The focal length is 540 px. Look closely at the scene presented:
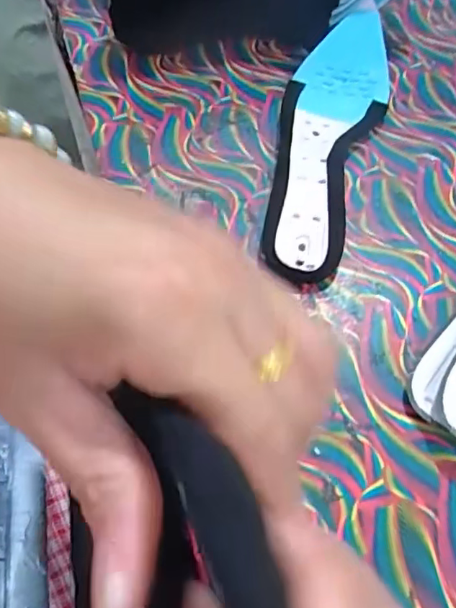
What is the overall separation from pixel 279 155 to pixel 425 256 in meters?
0.124

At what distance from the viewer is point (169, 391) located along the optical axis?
0.123 m

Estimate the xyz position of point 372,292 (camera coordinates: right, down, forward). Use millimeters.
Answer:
(88, -7, 327)

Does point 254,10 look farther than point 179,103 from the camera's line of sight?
Yes

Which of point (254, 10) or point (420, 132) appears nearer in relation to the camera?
point (420, 132)

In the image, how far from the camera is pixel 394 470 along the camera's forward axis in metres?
0.273

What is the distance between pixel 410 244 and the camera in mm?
345

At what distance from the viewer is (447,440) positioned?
279 mm

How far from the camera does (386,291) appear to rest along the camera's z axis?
1.075ft

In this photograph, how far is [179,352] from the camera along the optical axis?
0.394ft

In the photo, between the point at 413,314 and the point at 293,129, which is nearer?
the point at 413,314

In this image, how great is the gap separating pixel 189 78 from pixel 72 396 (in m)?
0.364

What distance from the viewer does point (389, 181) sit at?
0.376 m

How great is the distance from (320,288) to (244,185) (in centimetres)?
9.7

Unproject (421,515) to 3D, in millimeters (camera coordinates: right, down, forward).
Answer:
(95, 103, 263)

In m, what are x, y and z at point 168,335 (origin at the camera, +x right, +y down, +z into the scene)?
(-0.013, 0.007, 0.120)

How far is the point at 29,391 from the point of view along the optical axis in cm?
13.0

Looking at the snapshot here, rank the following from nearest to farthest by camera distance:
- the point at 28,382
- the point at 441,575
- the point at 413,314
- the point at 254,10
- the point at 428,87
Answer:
the point at 28,382, the point at 441,575, the point at 413,314, the point at 428,87, the point at 254,10

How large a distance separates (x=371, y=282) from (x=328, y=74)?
0.590 ft

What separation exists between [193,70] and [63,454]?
1.253 ft

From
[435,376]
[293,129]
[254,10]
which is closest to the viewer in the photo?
[435,376]

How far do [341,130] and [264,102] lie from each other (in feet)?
0.213

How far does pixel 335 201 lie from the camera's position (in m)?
0.349
